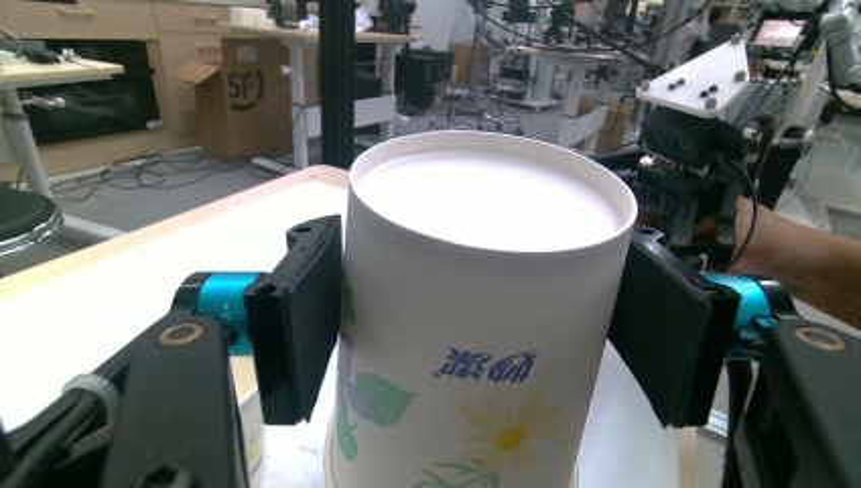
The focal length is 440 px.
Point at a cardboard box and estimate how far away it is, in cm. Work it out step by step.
Location: (240, 86)
Edge pixels: (228, 39), (236, 158)
Size in the image = √((236 − 228)² + (158 − 39)²) = 119 px
Actual size ≈ 59.3 cm
Depth = focal length × actual size ÷ size in the image = 440 × 59.3 ÷ 119 = 219.3 cm
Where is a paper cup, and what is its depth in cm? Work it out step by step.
Location: (492, 218)
Edge pixels: (343, 304), (608, 325)
Size in the image = √((608 − 343)² + (325 − 304)²) = 266 px
Actual size ≈ 5.3 cm
Depth = focal length × actual size ÷ size in the image = 440 × 5.3 ÷ 266 = 8.8 cm
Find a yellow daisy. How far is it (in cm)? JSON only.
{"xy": [510, 430], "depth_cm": 8.2}
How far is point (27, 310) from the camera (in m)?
0.35
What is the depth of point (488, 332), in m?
0.07
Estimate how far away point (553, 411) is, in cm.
8.5
